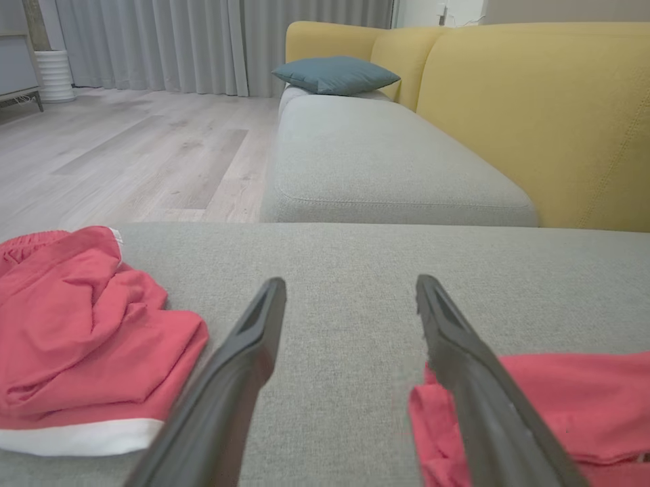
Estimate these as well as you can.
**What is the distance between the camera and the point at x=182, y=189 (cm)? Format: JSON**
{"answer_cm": 142}

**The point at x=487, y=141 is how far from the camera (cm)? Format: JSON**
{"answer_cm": 91}

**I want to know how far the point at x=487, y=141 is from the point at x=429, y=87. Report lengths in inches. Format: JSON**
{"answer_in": 24}

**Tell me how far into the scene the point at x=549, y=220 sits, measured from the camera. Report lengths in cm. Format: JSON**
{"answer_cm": 67}

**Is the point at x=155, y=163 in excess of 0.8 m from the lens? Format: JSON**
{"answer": true}

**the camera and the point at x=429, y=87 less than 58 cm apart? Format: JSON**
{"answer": false}

